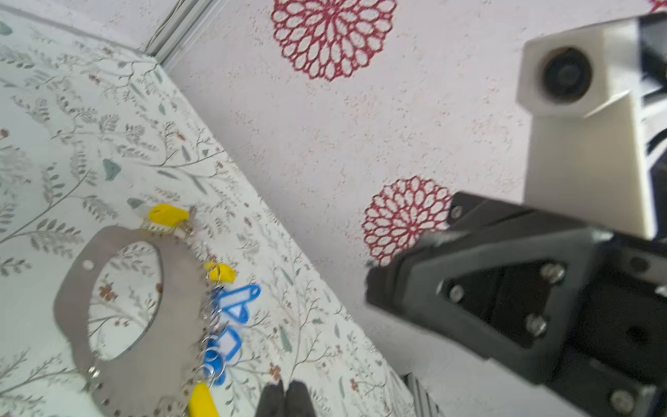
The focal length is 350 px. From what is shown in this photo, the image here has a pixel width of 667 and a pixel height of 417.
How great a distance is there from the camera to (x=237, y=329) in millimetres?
334

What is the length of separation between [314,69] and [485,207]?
0.499 metres

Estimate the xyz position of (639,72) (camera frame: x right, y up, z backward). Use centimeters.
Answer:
(11.4, 4.9, -15.0)

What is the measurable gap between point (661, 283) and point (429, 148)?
1.591 feet

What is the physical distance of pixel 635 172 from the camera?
0.520 feet

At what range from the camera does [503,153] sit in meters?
0.607

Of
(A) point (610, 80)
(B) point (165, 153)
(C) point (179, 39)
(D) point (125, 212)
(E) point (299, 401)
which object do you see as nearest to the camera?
(E) point (299, 401)

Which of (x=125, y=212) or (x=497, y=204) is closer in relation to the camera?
(x=497, y=204)

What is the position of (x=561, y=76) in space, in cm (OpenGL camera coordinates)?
(9.4, 5.2, -16.1)

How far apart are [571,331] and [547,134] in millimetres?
83

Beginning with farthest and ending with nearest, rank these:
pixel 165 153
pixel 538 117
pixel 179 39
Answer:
pixel 179 39
pixel 165 153
pixel 538 117

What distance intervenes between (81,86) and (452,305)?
41.7 centimetres

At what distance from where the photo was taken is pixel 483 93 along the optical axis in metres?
0.592

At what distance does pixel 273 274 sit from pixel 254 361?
0.473 ft

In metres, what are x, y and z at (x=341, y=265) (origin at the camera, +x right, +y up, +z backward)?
(0.009, -0.101, -0.674)

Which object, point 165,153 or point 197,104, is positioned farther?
point 197,104

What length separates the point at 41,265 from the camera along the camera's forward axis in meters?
0.206

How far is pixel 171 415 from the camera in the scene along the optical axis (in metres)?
0.226

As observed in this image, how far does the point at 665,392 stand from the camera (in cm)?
14.5

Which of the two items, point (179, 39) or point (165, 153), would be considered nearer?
point (165, 153)

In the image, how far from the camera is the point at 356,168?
0.637 meters

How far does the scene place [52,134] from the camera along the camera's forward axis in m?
0.275

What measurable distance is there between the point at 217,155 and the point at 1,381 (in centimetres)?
41.9
